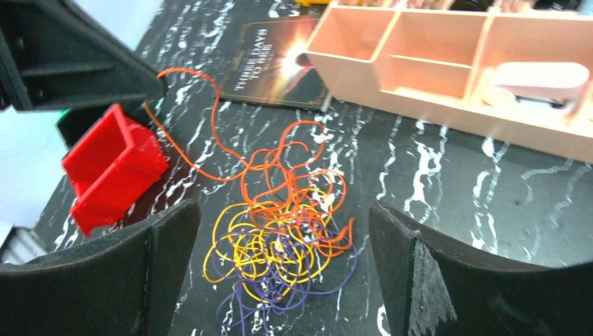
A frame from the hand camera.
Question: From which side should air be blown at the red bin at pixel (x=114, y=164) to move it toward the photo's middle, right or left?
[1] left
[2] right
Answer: 1

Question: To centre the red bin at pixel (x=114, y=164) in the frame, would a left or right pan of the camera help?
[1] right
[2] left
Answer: 2

